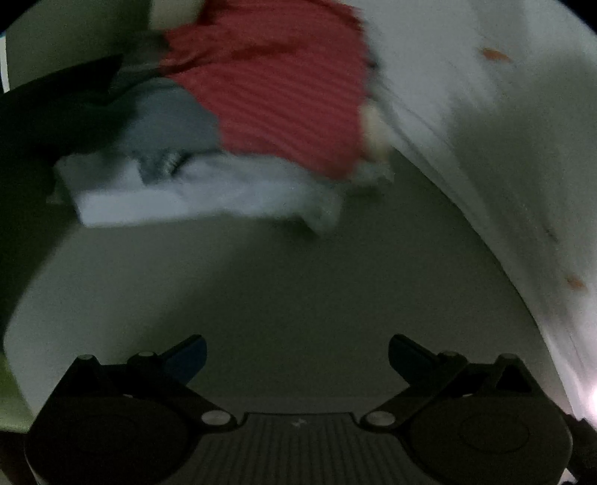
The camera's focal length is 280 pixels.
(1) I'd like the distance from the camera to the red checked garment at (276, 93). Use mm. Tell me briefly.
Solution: Looks like 247 mm.
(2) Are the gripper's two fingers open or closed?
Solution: The gripper's fingers are open, with a wide gap between them.
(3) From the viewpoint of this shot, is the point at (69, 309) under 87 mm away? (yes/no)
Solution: no
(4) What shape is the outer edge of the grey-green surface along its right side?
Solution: Its right edge is curved, like part of a circle.
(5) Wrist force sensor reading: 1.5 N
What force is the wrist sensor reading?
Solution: 1.5 N
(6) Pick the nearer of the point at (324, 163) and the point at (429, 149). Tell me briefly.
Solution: The point at (324, 163) is nearer.
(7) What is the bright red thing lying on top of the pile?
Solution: A piece of red fabric
